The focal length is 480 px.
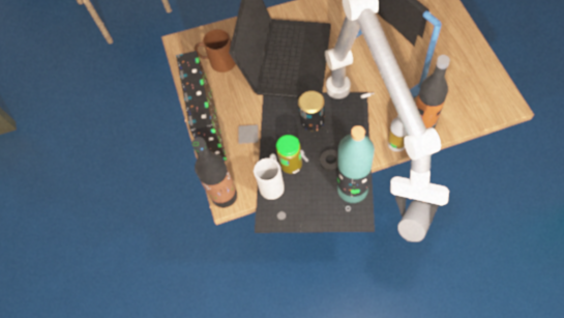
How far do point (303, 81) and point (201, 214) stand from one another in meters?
1.04

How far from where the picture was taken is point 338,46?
129.6 centimetres

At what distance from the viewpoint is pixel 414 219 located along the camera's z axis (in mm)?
1161

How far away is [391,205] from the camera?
2263 millimetres

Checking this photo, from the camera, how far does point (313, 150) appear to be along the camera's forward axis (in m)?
1.45

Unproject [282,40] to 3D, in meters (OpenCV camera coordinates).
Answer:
(0.005, -0.392, 1.643)

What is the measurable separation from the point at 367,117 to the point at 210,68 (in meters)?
0.54

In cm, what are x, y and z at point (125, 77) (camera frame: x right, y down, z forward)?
(-84.4, -44.2, 277.2)

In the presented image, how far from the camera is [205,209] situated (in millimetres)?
2346

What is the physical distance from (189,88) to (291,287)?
1.12m

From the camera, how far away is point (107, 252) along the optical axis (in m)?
2.29

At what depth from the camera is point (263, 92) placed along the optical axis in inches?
61.02

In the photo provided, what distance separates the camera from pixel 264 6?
1639 millimetres

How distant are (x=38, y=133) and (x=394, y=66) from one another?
2.17 meters

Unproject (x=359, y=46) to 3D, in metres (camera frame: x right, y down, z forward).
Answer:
(0.263, -0.377, 1.623)

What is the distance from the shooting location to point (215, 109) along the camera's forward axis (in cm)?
154.2
